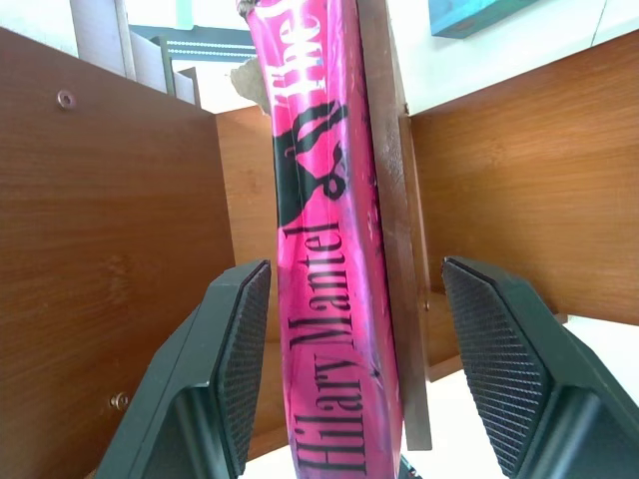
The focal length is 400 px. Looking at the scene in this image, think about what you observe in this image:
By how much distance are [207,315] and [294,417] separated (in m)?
0.04

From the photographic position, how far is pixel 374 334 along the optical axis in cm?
9.7

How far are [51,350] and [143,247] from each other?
0.07 m

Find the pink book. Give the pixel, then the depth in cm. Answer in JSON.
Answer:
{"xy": [335, 298], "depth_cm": 9.6}

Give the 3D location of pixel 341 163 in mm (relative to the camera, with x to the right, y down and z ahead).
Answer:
(5, -19, 94)

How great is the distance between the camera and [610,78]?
0.685ft

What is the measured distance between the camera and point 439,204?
1.087 feet

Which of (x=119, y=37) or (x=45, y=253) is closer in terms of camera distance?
(x=45, y=253)

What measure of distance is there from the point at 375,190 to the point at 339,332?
0.04 metres

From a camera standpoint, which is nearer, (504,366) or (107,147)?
(504,366)

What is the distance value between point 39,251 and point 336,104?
0.14 meters

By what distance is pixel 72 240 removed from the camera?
0.17 meters

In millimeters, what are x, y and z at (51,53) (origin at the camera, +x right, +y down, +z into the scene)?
(-113, -79, 162)

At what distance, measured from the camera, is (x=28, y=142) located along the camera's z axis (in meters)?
0.15

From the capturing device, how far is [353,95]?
0.10 metres

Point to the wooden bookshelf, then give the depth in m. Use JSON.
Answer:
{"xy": [120, 250], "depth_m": 0.196}

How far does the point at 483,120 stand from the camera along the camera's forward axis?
0.28 meters

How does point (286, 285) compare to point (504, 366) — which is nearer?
point (504, 366)

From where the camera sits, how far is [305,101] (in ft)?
0.32
